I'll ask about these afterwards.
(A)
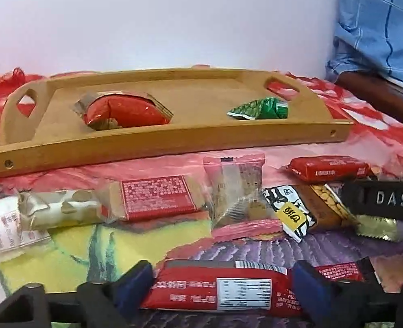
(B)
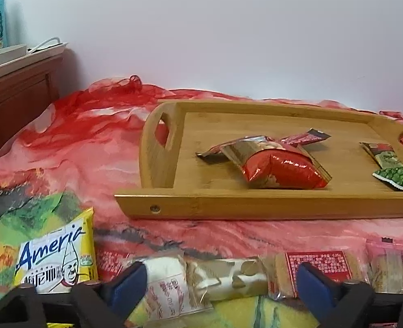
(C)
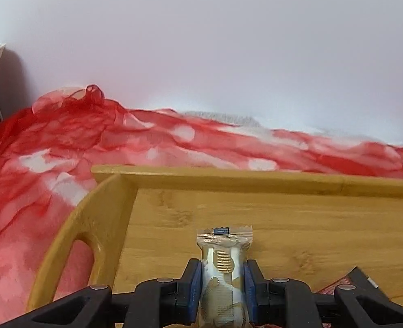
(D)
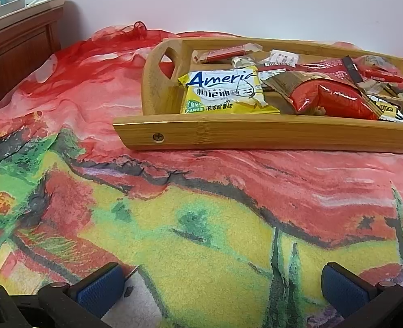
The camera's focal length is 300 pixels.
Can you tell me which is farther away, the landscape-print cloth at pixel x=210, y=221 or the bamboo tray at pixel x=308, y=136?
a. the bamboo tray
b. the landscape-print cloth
a
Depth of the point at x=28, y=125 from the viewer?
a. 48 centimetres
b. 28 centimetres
b
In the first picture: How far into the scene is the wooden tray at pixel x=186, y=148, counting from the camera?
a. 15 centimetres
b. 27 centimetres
b
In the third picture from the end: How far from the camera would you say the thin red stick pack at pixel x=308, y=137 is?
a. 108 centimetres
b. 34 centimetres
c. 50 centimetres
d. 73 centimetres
b
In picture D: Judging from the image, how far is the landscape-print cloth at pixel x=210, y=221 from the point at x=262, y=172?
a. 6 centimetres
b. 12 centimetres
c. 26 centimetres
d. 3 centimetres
a
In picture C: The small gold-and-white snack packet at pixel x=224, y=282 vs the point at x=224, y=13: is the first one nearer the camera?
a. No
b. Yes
b
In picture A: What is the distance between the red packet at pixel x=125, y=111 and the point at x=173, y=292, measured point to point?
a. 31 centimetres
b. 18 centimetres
b
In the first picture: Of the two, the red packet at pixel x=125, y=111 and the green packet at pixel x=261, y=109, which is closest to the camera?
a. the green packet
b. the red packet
b
